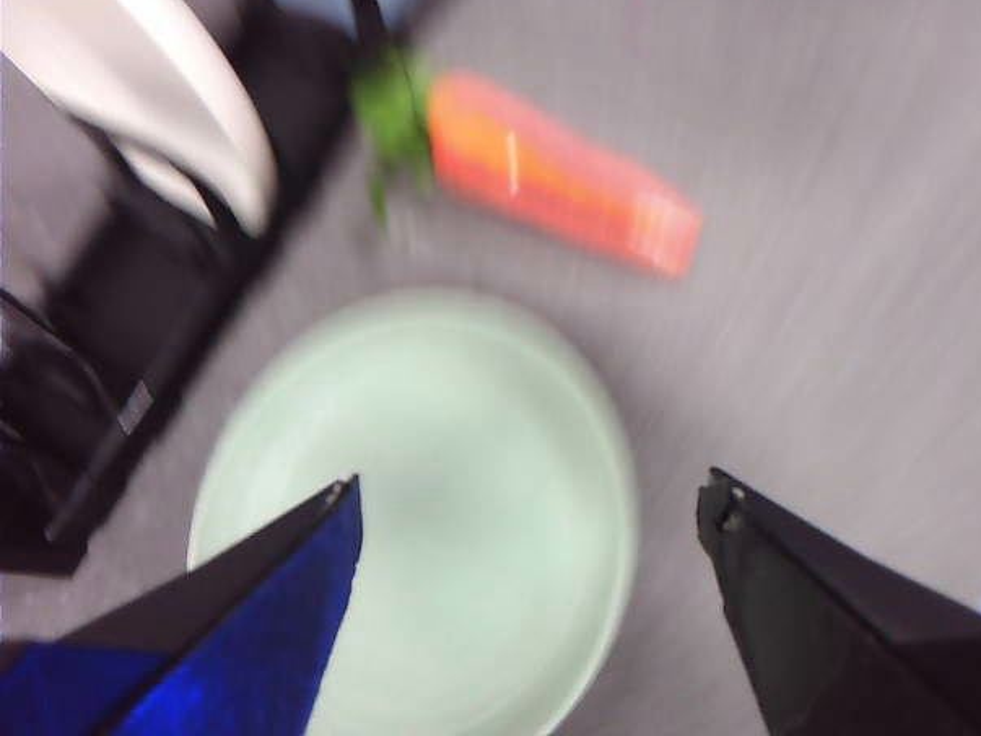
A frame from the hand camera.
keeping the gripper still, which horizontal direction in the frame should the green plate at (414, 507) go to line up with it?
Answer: right
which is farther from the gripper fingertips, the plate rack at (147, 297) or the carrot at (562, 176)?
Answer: the plate rack
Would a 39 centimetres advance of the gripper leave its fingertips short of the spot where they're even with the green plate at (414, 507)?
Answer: no
